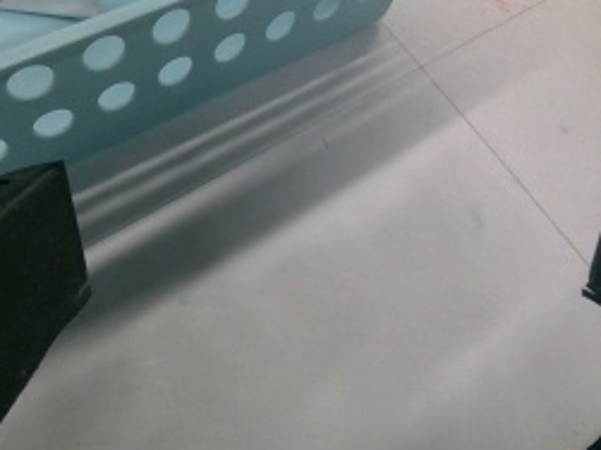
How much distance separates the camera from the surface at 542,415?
About 12.6 centimetres from the camera.
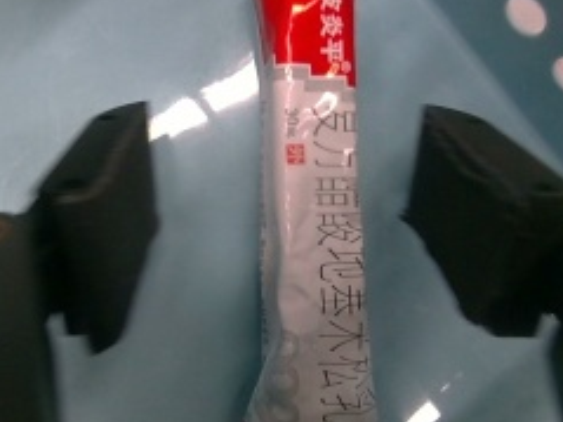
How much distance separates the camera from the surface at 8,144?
About 10.9 centimetres from the camera.
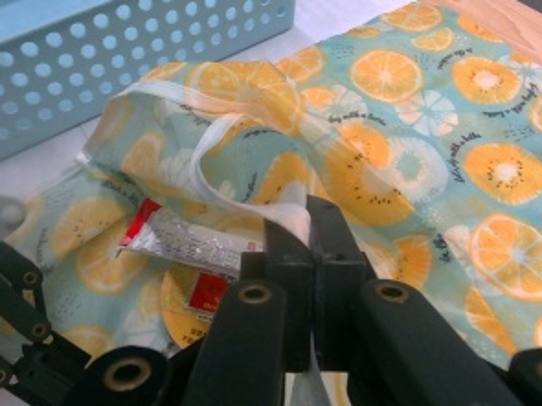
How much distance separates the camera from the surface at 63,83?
About 25.7 centimetres from the camera.
